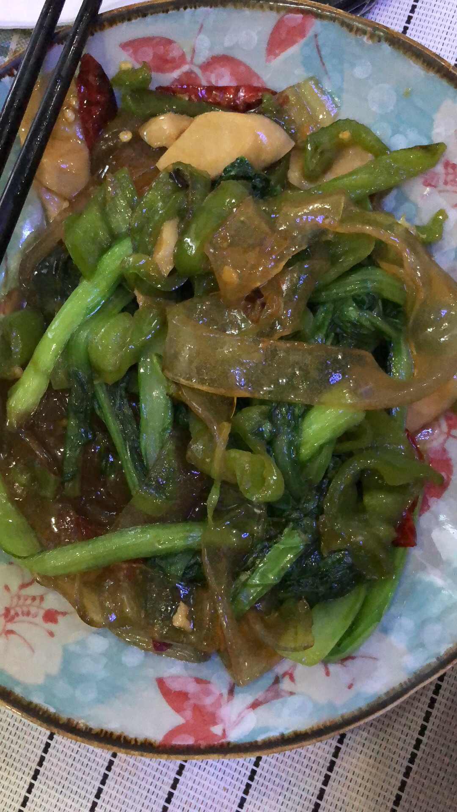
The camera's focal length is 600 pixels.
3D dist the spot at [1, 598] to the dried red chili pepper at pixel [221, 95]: 168 mm.
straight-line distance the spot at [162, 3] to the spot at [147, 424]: 123 mm.
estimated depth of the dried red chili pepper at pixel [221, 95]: 187 mm.
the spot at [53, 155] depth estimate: 182 mm.
